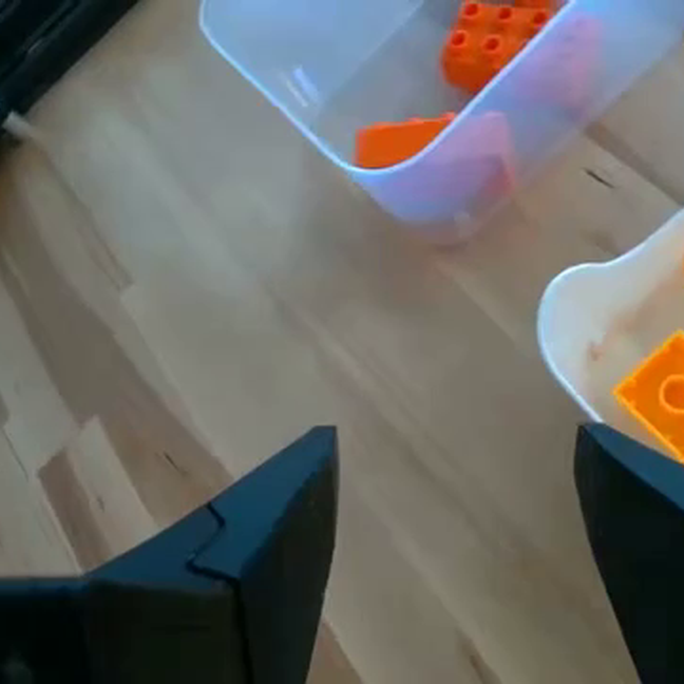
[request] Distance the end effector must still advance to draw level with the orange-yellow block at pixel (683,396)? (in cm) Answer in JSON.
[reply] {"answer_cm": 9.6}
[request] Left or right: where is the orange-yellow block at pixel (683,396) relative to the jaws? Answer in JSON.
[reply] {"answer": "right"}
